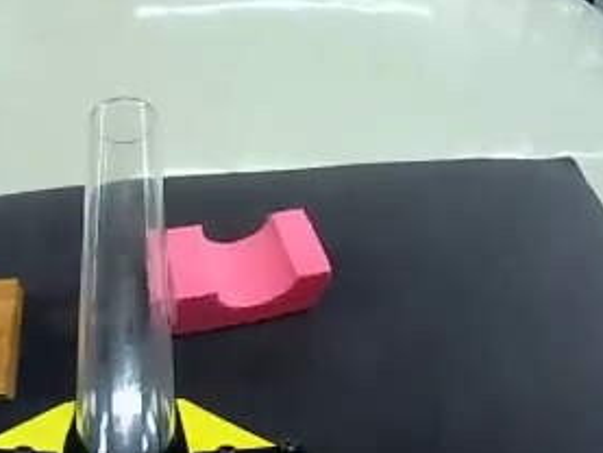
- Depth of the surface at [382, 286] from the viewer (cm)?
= 27.9
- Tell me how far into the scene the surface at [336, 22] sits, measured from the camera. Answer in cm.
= 234.5
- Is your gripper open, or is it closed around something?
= It is closed around a clear tube.
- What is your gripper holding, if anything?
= It is holding a clear, see-through tube.
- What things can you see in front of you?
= Clear tube, pink block with a curved groove, part of a wooden object, black mat, yellow gripper parts, pale surface
